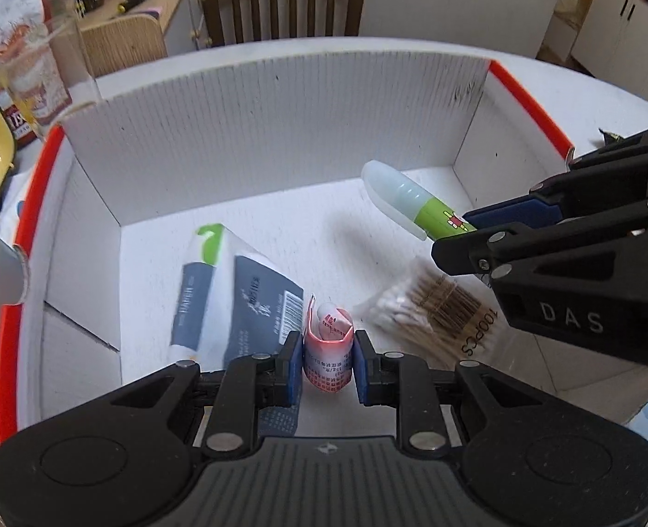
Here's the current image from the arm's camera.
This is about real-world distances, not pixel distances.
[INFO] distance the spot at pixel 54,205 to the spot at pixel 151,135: 72 millimeters
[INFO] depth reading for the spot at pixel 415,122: 223 millimeters
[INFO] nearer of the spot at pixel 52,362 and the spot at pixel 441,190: the spot at pixel 52,362
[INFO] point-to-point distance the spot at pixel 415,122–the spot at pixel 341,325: 159 millimeters
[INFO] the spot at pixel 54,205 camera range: 136 millimeters
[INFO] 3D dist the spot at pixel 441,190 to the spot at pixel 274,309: 164 millimeters
